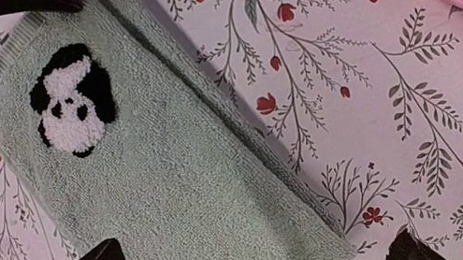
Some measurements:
Input: To set a sponge in the opposite half of the image from the black-and-white panda motif, should the robot put it in the right or left half?
Output: right
Input: Which side of the black-and-white panda motif is its far side from the gripper, left or right, as the camera sees it?
Output: left
